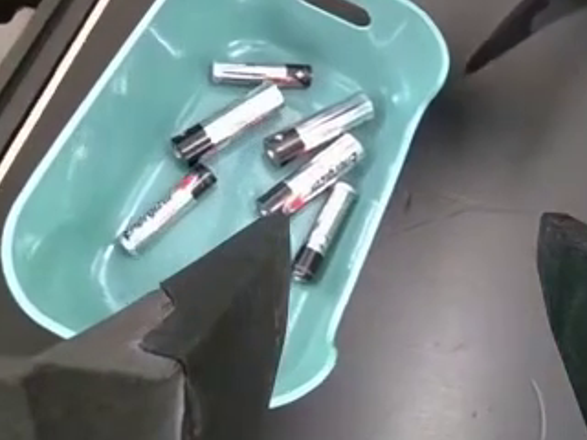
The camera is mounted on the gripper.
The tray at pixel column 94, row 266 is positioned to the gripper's left.
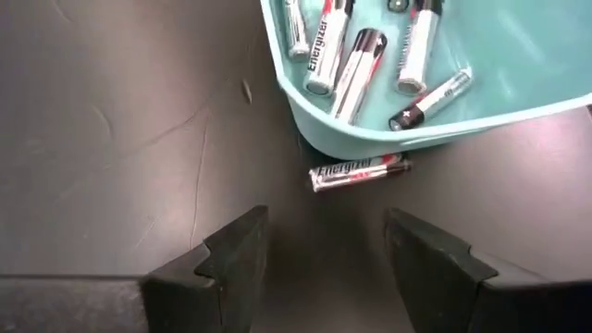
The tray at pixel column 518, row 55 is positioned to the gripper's right.
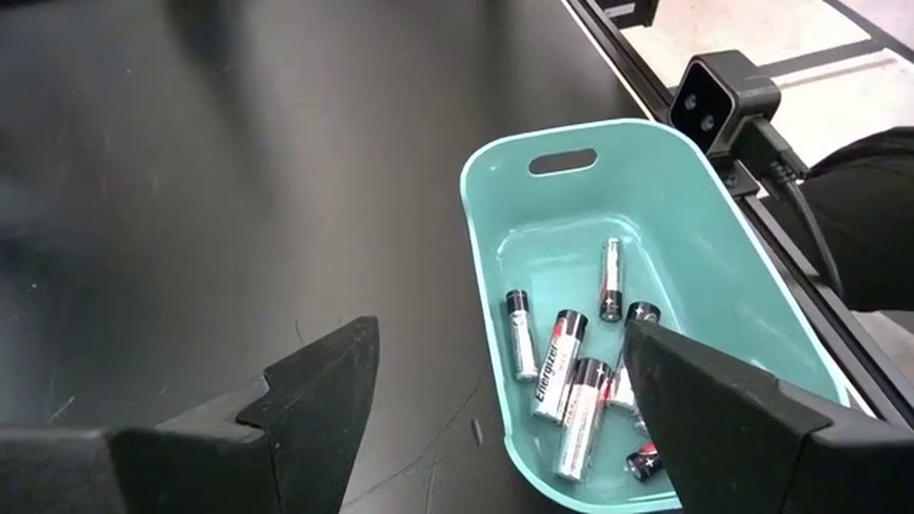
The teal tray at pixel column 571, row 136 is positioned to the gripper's right.
